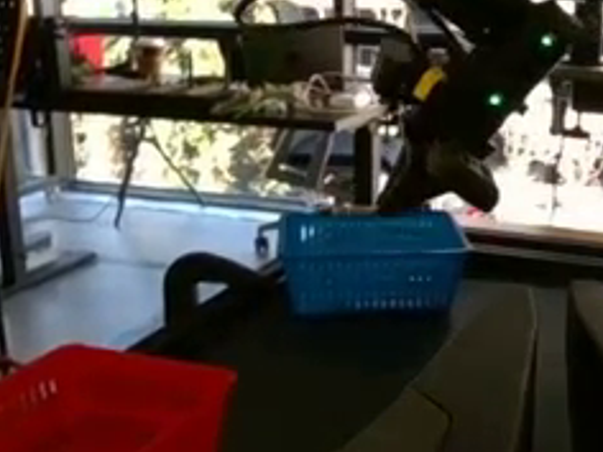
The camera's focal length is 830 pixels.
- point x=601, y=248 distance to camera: 30 inches.
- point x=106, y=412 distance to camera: 19 inches.
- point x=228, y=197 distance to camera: 144 inches.
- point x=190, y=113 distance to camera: 90 inches.
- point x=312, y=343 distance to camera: 25 inches.
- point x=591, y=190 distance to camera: 119 inches.
